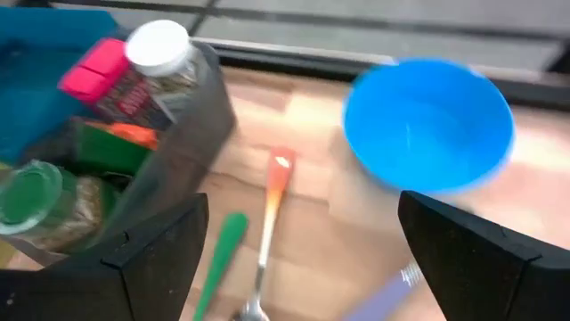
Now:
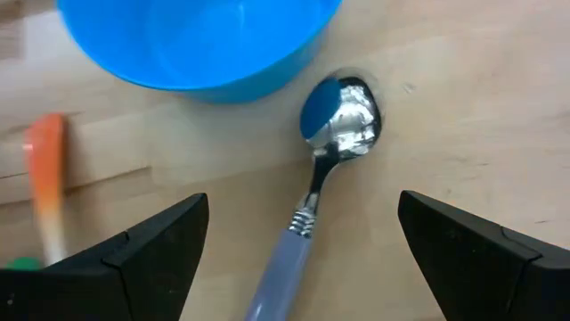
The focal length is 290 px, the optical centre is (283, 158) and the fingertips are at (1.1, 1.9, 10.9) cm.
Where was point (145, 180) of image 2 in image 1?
[324, 209]
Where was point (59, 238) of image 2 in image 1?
[272, 219]
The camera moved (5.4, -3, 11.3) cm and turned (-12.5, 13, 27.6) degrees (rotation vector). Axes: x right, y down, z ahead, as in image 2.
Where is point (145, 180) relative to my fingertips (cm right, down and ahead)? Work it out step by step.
Same point in image 1: (324, 209)
Lens distortion: small
Without the rotation = (324, 209) rotated by (12.5, -13, -27.6) degrees = (264, 138)
Parallax in x = 264 − 145 = 119 px
Pixels from centre = 264 − 283 = -19 px
Depth = (focal length × move right − pixels from centre × move ahead) ÷ parallax = (290 × 5.4 − (-19) × 11.3) ÷ 119 = (1566 − (-214.7)) ÷ 119 = 1780.7 ÷ 119 = 15.0 cm
Right of the camera = (x − centre x) × depth ÷ focal length = (145 − 283) × 15.0 ÷ 290 = -7.1 cm
Down from the camera = (y − centre y) × depth ÷ focal length = (180 − 158) × 15.0 ÷ 290 = 1.1 cm
From the fingertips = (right, down, depth) − fingertips = (-7.1, 1.1, 15.0) − (1.1, 1.9, 10.9) = (-8.2, -0.8, 4.1) cm
Would closing now pinch that exact spot? no
